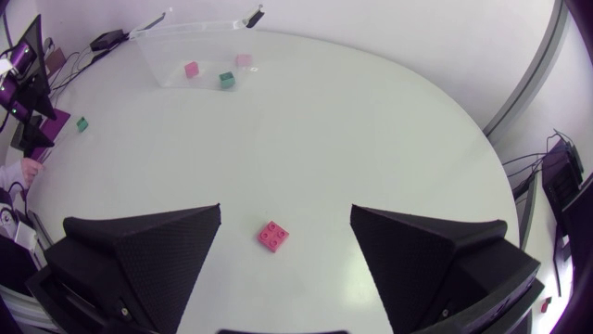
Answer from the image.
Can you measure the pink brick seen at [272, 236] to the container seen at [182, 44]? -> About 396 mm.
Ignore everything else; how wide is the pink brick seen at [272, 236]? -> Close to 30 mm.
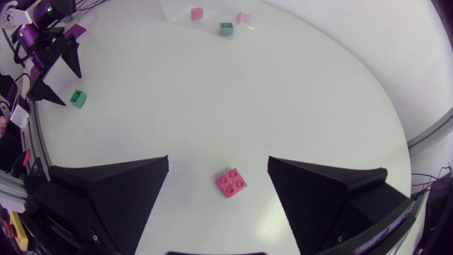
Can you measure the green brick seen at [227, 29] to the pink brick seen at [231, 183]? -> About 346 mm.
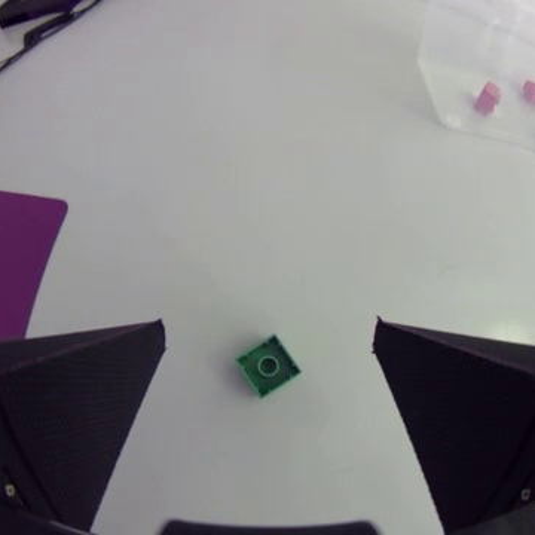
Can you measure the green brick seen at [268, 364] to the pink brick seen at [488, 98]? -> About 391 mm.
